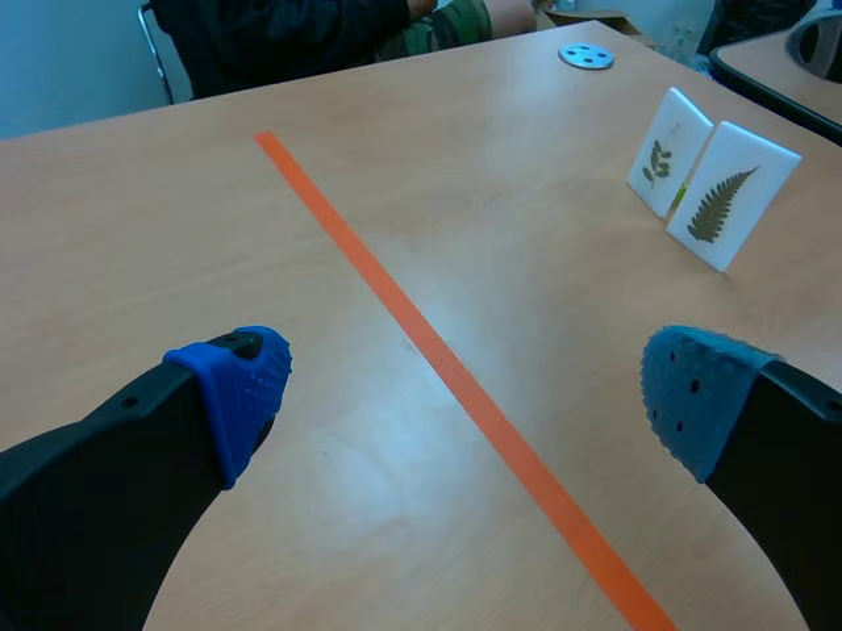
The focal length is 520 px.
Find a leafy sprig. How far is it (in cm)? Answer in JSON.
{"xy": [662, 157], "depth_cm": 47.7}
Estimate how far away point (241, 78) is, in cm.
72.2
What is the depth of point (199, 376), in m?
0.087
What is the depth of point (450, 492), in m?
0.301
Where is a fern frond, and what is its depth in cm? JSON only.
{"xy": [729, 199], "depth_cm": 41.5}
